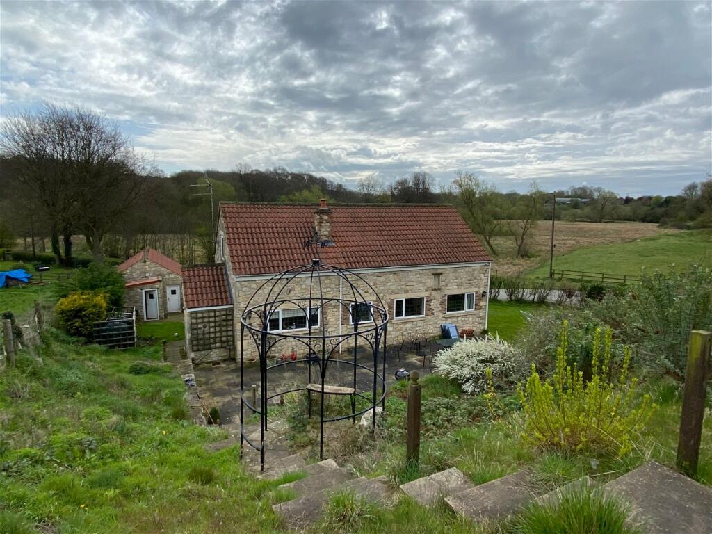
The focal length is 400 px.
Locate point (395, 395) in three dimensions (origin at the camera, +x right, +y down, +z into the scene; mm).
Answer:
(923, 2978, 9336)

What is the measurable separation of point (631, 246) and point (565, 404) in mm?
45302

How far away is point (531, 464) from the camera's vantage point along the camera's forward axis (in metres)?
3.90

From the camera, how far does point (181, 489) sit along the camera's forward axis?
4.48 m

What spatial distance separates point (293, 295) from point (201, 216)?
22.0 meters

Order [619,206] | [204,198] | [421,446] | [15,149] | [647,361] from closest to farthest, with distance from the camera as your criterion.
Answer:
[421,446] → [647,361] → [15,149] → [204,198] → [619,206]

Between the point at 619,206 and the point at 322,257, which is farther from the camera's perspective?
the point at 619,206

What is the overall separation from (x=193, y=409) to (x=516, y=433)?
319 inches

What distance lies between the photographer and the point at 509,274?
1286 inches

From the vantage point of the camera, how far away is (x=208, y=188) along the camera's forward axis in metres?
34.3

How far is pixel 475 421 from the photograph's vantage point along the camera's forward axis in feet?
22.8

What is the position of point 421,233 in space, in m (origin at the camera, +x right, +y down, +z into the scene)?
(2.93, -1.47, 18.05)

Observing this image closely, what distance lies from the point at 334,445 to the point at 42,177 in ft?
90.6

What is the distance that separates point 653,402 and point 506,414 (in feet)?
6.63

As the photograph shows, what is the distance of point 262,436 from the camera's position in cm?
541

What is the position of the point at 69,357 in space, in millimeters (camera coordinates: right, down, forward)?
(-8733, 2763, 12312)

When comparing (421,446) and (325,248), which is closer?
(421,446)

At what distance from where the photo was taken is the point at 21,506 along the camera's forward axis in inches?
150

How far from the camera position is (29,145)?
2455cm

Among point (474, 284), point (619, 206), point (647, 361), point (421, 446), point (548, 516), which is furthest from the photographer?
point (619, 206)

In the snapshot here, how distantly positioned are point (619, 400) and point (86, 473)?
6.08 metres

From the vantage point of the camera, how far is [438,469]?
439 cm

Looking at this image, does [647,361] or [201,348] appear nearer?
[647,361]
